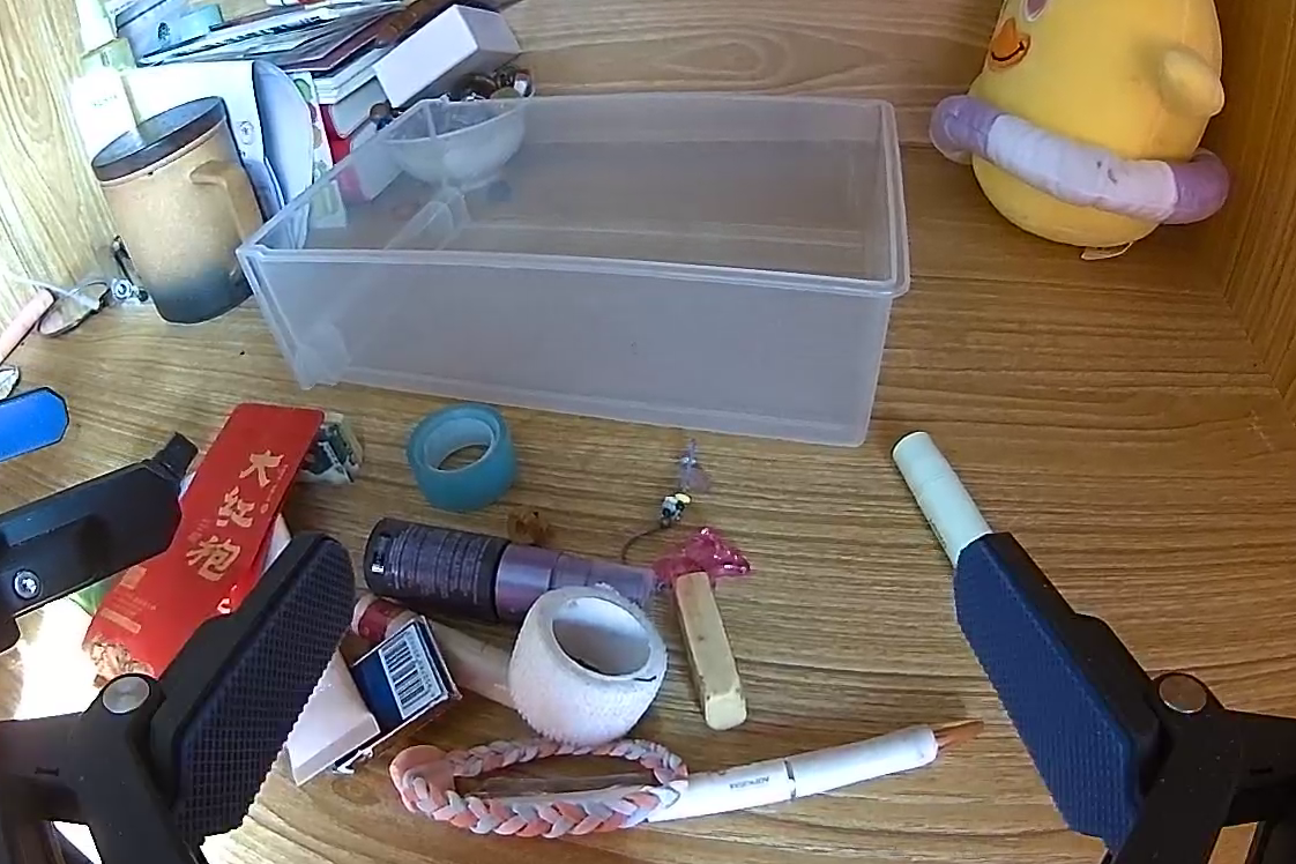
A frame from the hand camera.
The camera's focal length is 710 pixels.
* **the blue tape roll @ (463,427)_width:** 37 mm
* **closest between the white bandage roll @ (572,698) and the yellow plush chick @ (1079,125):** The white bandage roll
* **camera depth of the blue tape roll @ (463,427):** 260 mm
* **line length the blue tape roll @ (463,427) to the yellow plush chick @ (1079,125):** 285 mm
